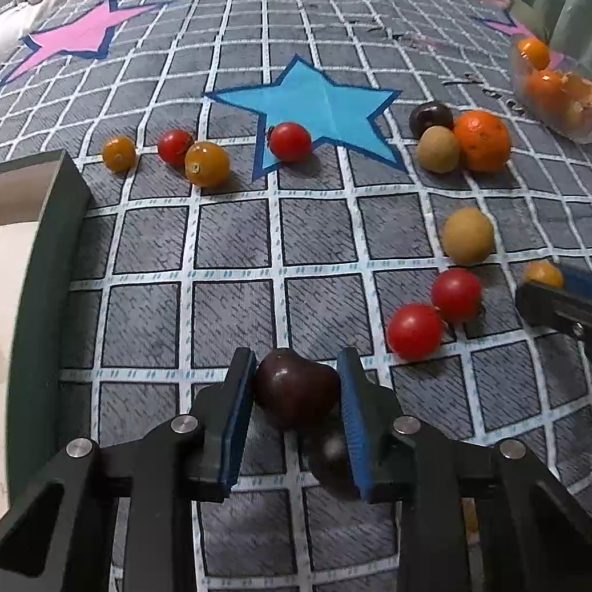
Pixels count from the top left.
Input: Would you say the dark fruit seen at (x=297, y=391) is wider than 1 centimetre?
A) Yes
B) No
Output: A)
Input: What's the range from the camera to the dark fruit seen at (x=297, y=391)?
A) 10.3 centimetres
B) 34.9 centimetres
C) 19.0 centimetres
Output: A)
